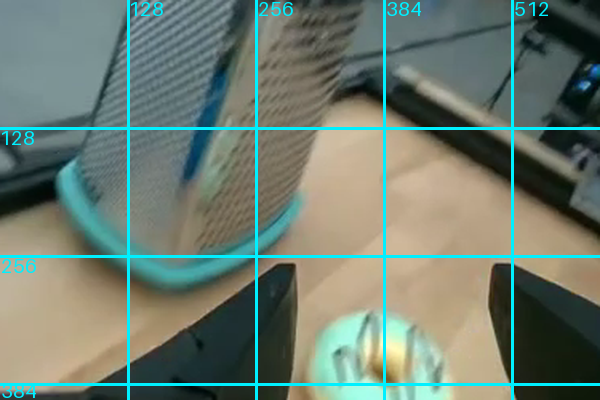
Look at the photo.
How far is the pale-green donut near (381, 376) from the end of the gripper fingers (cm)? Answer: ~19.5cm
